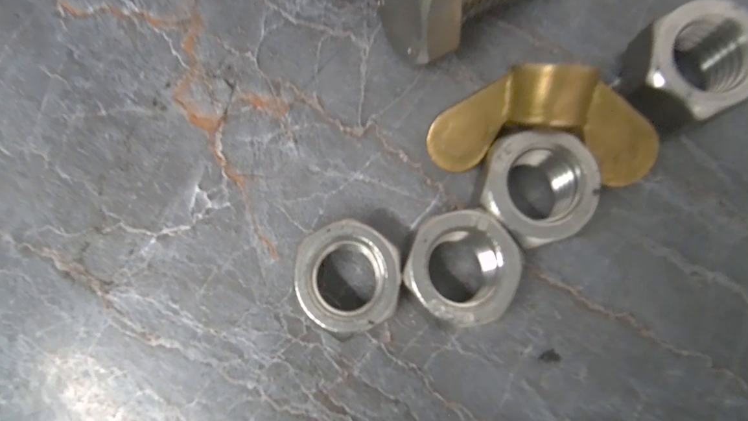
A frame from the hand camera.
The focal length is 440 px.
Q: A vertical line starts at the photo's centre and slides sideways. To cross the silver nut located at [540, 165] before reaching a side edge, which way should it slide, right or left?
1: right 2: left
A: 1
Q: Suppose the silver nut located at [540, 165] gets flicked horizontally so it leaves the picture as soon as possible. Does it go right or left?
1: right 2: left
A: 1
